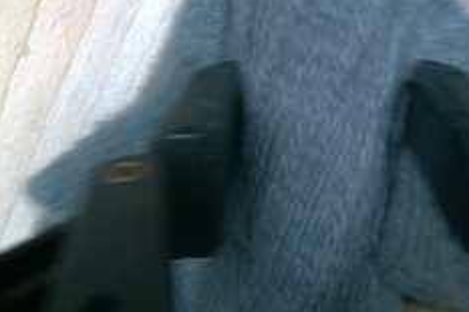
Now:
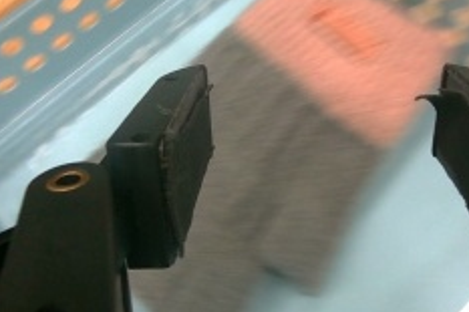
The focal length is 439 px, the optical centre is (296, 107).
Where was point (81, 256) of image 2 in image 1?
on the gripper
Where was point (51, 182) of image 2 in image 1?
on the gripper
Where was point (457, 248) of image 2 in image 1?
out of view
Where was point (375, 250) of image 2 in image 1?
out of view
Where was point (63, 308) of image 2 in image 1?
on the gripper
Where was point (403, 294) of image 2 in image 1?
out of view
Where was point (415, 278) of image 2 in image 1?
out of view
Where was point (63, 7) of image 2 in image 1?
out of view
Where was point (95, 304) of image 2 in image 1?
on the gripper
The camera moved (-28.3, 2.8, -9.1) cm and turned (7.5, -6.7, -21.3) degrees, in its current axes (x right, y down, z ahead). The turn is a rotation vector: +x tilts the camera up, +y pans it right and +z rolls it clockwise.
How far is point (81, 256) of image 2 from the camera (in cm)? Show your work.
In image 1: it moves with the camera, so can't triangulate
Depth ~ 5.7 cm
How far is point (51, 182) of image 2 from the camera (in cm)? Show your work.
In image 1: it moves with the camera, so can't triangulate
Depth ~ 7.1 cm
